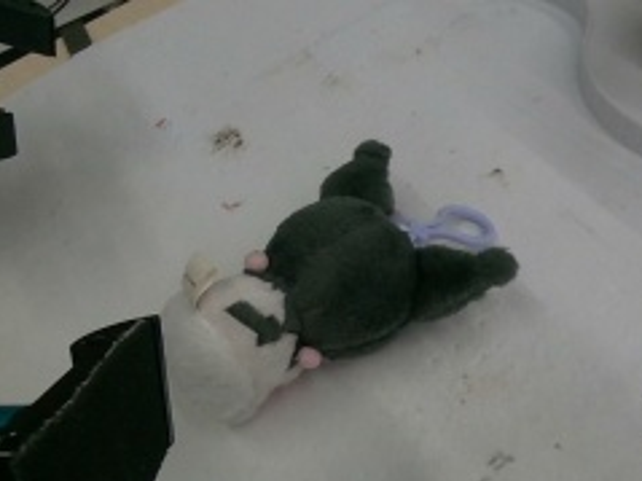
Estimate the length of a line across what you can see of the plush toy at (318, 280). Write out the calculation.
Physical size ~ 5.7 cm
Edge pixels: (283, 220), (360, 353)
Size in pixels = sqrt((360 - 283)**2 + (353 - 220)**2) = 154 px
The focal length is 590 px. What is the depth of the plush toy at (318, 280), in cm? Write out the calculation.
Distance = focal length * physical size / size in pixels = 590 * 5.7 / 154 = 21.8 cm
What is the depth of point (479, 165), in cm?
28.7
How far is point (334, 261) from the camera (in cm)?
20.7
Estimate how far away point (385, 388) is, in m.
0.230
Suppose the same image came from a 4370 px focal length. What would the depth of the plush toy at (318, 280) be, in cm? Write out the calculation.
Distance = focal length * physical size / size in pixels = 4370 * 5.7 / 154 = 161.7 cm
